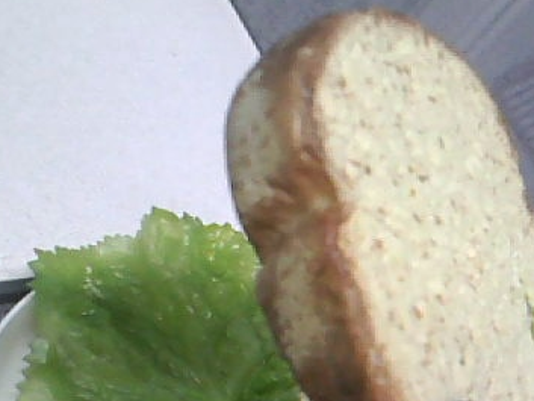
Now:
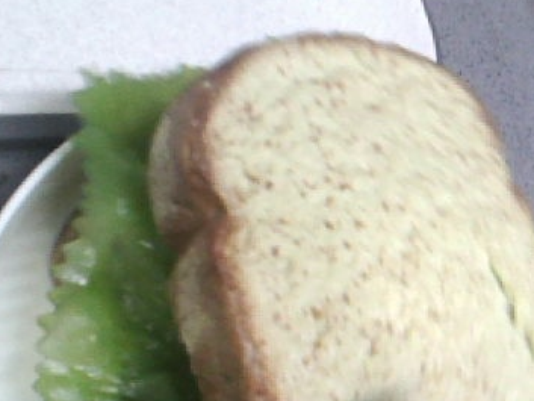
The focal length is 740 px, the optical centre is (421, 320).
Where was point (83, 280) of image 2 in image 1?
[44, 359]
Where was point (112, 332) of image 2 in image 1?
[63, 392]
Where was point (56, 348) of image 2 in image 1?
out of view
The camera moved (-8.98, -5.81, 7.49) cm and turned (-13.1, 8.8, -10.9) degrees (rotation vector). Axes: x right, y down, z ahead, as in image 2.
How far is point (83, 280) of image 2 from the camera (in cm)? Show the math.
Match in image 1: (44, 359)
Lens distortion: small
With the camera's turn undone = (44, 359) rotated by (13.1, -8.8, 10.9) degrees = (-109, 90)
Shift in x = -109 − 83 = -192 px
Pixels from centre = -109 − 421 = -530 px
Depth = (focal length × move right − pixels from centre × move ahead) ÷ shift = (740 × (-8.98) − (-530) × 7.49) ÷ (-192) = (-6645.2 − (-3969.7)) ÷ (-192) = -2675.5 ÷ (-192) = 13.9 cm
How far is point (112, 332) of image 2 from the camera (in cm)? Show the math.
Match in image 1: (63, 392)
Lens distortion: small
With the camera's turn undone = (63, 392) rotated by (13.1, -8.8, 10.9) degrees = (-88, 133)
Shift in x = -88 − 112 = -200 px
Pixels from centre = -88 − 421 = -509 px
Depth = (focal length × move right − pixels from centre × move ahead) ÷ shift = (740 × (-8.98) − (-509) × 7.49) ÷ (-200) = (-6645.2 − (-3812.41)) ÷ (-200) = -2832.79 ÷ (-200) = 14.2 cm
